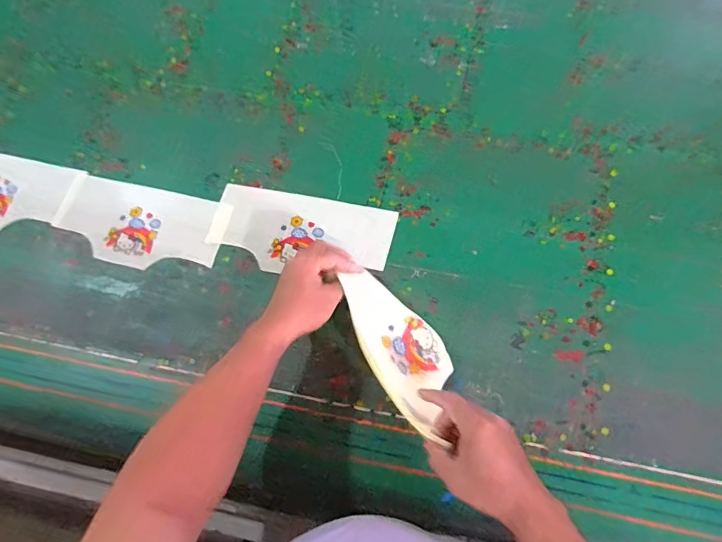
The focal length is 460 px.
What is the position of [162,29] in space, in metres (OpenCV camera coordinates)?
(-0.380, -0.461, 0.896)

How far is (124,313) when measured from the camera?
27.75 inches

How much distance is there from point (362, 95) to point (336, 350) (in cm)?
45.5

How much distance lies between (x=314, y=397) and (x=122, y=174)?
49.5 cm

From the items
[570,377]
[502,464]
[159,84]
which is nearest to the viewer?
[502,464]

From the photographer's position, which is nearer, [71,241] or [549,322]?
[549,322]

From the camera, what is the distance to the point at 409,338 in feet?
2.03

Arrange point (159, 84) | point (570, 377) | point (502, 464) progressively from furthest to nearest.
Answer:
point (159, 84), point (570, 377), point (502, 464)

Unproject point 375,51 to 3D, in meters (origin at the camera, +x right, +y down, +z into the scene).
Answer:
(0.028, -0.402, 0.845)

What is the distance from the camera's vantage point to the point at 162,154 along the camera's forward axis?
797 mm

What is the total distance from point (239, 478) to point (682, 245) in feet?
2.36

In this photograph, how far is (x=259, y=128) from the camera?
2.624ft

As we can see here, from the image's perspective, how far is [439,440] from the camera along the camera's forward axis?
519mm

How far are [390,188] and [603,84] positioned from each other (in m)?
0.41

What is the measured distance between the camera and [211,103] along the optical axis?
2.716 ft

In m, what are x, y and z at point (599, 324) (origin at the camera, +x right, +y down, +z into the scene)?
(0.341, 0.077, 0.645)

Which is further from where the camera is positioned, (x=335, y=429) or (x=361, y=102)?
(x=361, y=102)

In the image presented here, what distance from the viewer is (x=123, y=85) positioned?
2.801ft

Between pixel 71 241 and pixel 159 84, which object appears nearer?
pixel 71 241

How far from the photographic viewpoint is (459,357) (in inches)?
24.99

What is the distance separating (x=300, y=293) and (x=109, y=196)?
16.50 inches

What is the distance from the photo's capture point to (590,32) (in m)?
0.82

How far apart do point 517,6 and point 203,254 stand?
731 mm
